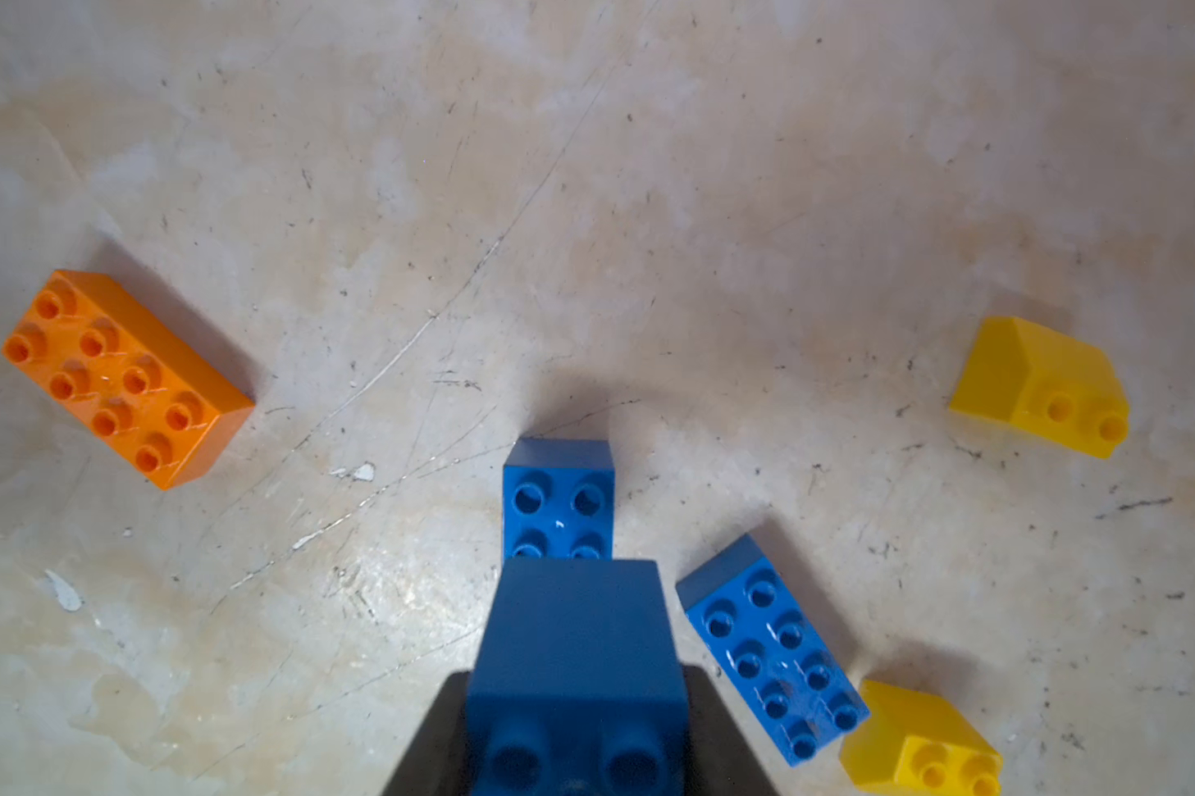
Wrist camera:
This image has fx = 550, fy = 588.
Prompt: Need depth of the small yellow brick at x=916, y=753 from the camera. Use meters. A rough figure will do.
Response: ~0.17 m.

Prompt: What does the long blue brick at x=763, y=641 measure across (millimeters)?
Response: ~30 mm.

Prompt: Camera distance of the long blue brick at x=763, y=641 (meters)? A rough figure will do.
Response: ~0.18 m.

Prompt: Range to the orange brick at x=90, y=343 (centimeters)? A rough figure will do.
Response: ~17 cm.

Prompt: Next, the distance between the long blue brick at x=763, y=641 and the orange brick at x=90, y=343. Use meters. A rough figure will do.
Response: ~0.23 m.

